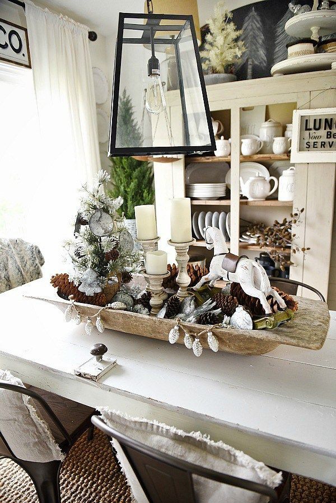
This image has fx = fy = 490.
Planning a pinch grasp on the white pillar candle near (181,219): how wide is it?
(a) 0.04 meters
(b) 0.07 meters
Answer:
(b)
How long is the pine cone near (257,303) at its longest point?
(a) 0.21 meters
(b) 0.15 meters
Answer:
(a)
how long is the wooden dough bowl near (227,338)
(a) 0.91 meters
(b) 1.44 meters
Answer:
(a)
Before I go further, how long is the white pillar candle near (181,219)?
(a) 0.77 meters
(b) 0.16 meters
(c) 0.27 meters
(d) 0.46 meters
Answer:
(b)
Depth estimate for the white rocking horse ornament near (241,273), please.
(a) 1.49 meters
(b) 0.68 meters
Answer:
(a)
